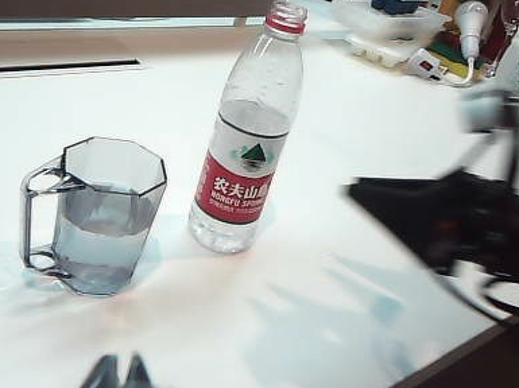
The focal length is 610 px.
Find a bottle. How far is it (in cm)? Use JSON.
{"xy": [258, 107], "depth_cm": 50.1}
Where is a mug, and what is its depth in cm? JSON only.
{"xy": [105, 214], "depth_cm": 44.5}
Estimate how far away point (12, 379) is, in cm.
40.2
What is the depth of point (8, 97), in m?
0.742
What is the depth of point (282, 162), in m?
0.743
